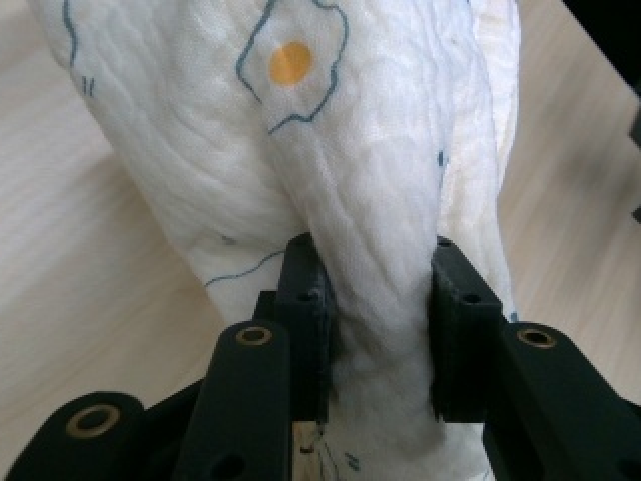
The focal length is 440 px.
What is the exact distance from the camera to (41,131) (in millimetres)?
161

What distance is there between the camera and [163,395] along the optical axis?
0.524 feet

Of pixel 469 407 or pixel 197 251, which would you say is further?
pixel 197 251

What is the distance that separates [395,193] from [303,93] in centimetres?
2.6

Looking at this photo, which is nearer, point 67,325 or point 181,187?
point 181,187

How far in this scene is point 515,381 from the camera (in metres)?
0.062

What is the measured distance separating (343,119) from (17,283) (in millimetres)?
132

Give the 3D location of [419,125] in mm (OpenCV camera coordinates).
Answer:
(19, -22, 83)

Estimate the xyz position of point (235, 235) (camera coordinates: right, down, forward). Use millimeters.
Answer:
(-20, -1, 102)

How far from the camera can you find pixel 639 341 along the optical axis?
0.905ft

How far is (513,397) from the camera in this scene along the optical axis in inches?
2.44

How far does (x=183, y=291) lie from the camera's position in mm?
170

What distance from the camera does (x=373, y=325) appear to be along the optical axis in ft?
0.275

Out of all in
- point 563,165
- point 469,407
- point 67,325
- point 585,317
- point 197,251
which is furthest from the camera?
point 563,165

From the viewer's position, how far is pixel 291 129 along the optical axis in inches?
3.29

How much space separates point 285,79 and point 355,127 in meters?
0.016

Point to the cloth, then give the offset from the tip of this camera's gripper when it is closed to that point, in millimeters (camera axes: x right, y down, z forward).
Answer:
(377, 301), offset (-1, 4, -30)

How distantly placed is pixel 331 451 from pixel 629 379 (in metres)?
0.260
